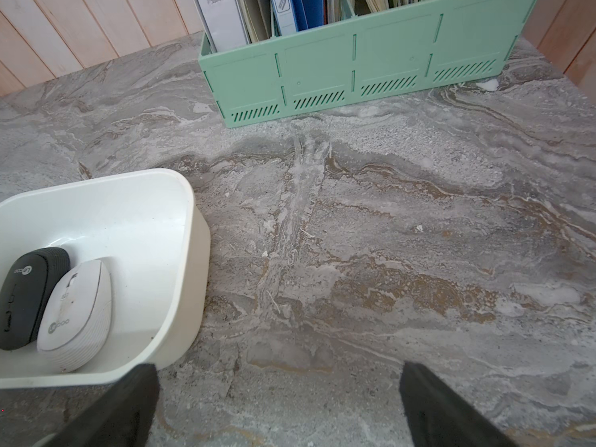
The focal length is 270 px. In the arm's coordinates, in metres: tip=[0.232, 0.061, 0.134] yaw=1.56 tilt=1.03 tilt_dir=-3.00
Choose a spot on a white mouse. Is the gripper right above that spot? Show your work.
White mouse: at (73, 330)
Spot straight below the gripper: (321, 389)
Error right in the image ≈ -0.203 m
Error up in the image ≈ 0.039 m
Image right, in the arm's axes = (cos(yaw), sin(yaw)) = (cos(1.56), sin(1.56)) = (0.011, 1.000)
Image up, in the arm's axes = (-sin(yaw), cos(yaw)) = (-1.000, 0.011)
Move = error right × image right + error up × image up = -0.203 × (0.011, 1.000) + 0.039 × (-1.000, 0.011) = (-0.041, -0.203) m
Goal = tip + move = (0.232, 0.061) + (-0.041, -0.203) = (0.191, -0.142) m
Distance to move = √((-0.041)² + (-0.203)²) = 0.207 m
Lined up (within 0.02 m)? 0.207 ≥ 0.02, so no
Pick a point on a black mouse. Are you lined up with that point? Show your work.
Black mouse: at (39, 270)
Spot straight below the gripper: (321, 389)
Error right in the image ≈ -0.274 m
Error up in the image ≈ 0.095 m
Image right, in the arm's axes = (cos(yaw), sin(yaw)) = (cos(1.56), sin(1.56)) = (0.011, 1.000)
Image up, in the arm's axes = (-sin(yaw), cos(yaw)) = (-1.000, 0.011)
Move = error right × image right + error up × image up = -0.274 × (0.011, 1.000) + 0.095 × (-1.000, 0.011) = (-0.098, -0.273) m
Goal = tip + move = (0.232, 0.061) + (-0.098, -0.273) = (0.134, -0.212) m
Distance to move = √((-0.098)² + (-0.273)²) = 0.290 m
Lined up (within 0.02 m)? 0.290 ≥ 0.02, so no
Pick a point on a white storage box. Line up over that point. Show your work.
White storage box: at (129, 220)
Spot straight below the gripper: (321, 389)
Error right in the image ≈ -0.204 m
Error up in the image ≈ 0.154 m
Image right, in the arm's axes = (cos(yaw), sin(yaw)) = (cos(1.56), sin(1.56)) = (0.011, 1.000)
Image up, in the arm's axes = (-sin(yaw), cos(yaw)) = (-1.000, 0.011)
Move = error right × image right + error up × image up = -0.204 × (0.011, 1.000) + 0.154 × (-1.000, 0.011) = (-0.156, -0.202) m
Goal = tip + move = (0.232, 0.061) + (-0.156, -0.202) = (0.076, -0.141) m
Distance to move = √((-0.156)² + (-0.202)²) = 0.255 m
Lined up before the move (within 0.02 m)? 0.255 ≥ 0.02, so no
